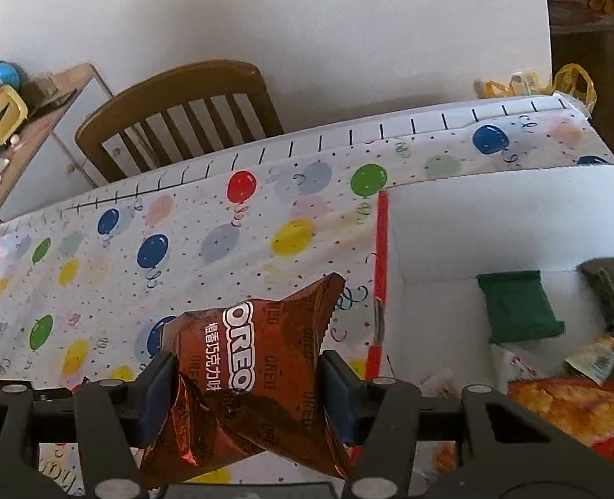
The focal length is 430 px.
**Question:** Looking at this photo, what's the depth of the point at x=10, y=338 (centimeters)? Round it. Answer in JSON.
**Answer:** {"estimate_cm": 48}

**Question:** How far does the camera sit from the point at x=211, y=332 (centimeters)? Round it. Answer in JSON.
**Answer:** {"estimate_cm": 13}

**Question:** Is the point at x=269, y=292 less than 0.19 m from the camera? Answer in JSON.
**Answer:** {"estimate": false}

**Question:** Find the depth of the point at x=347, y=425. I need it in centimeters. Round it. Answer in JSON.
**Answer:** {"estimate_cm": 9}

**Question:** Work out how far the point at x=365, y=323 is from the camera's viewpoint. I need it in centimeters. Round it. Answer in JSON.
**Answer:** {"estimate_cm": 35}

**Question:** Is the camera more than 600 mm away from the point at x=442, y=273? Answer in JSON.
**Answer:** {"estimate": false}

